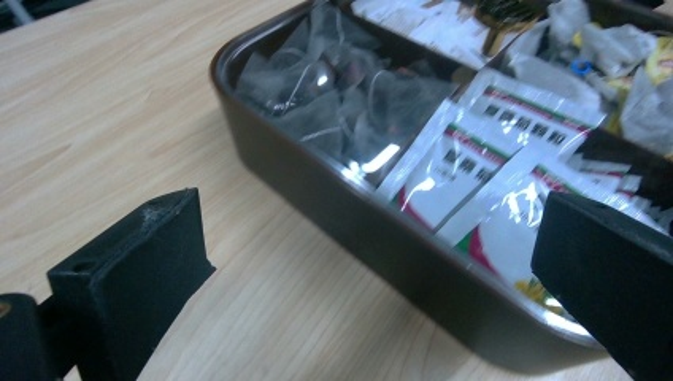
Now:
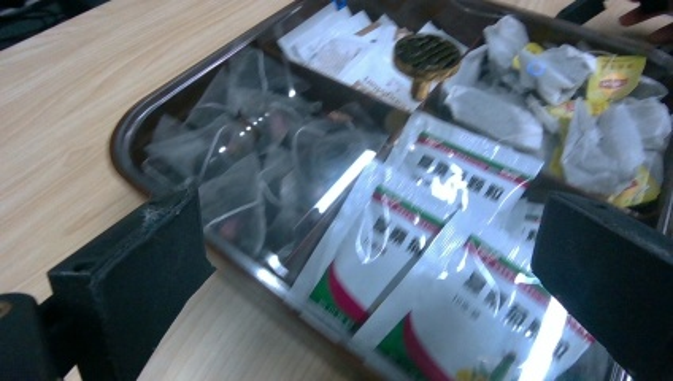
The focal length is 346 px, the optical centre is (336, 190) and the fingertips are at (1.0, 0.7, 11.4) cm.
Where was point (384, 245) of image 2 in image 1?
[454, 172]
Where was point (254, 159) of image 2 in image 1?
[335, 95]
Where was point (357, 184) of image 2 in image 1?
[430, 122]
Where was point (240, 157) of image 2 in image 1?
[323, 93]
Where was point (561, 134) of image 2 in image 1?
[618, 101]
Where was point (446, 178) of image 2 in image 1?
[512, 123]
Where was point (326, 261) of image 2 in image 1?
[398, 185]
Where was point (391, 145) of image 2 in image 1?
[462, 91]
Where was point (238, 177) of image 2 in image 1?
[322, 107]
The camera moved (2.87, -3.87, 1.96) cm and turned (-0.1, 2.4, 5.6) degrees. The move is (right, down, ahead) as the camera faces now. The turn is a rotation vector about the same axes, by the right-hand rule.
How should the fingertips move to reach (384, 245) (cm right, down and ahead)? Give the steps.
Same point in image 1: (454, 172)
Lens distortion: small
Corrected for the turn = (454, 172) rotated by (0.1, -2.4, -5.6) degrees = (436, 161)
Disparity in y = 161 - 245 = -84 px
Pixels from centre = 161 - 190 = -29 px
Depth = (focal length * move down - pixels from centre * move ahead) / disparity = (346 * (-3.87) - (-29) * 1.96) / (-84) = (-1339.02 - (-56.84)) / (-84) = -1282.18 / (-84) = 15.3 cm
Right of the camera = (x - centre x) * depth / focal length = (384 - 336) * 15.3 / 346 = 2.1 cm
Down from the camera = (y - centre y) * depth / focal length = (245 - 190) * 15.3 / 346 = 2.4 cm
From the fingertips = (right, down, depth) - fingertips = (2.1, 2.4, 15.3) - (1.0, 0.7, 11.4) = (1.1, 1.7, 3.9) cm
If I closed now, would that point be between the fingertips? no
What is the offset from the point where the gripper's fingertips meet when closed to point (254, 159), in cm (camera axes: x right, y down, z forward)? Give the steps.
Same point in image 1: (335, 95)
Lens distortion: small
Corrected for the turn = (335, 95) rotated by (0.1, -2.4, -5.6) degrees = (311, 95)
Disparity in y = 95 - 159 = -64 px
Pixels from centre = 95 - 190 = -95 px
Depth = (focal length * move down - pixels from centre * move ahead) / disparity = (346 * (-3.87) - (-95) * 1.96) / (-64) = (-1339.02 - (-186.2)) / (-64) = -1152.82 / (-64) = 18.0 cm
Right of the camera = (x - centre x) * depth / focal length = (254 - 336) * 18.0 / 346 = -4.3 cm
Down from the camera = (y - centre y) * depth / focal length = (159 - 190) * 18.0 / 346 = -1.6 cm
From the fingertips = (right, down, depth) - fingertips = (-4.3, -1.6, 18.0) - (1.0, 0.7, 11.4) = (-5.3, -2.3, 6.6) cm
If I closed now, would that point be between the fingertips? no
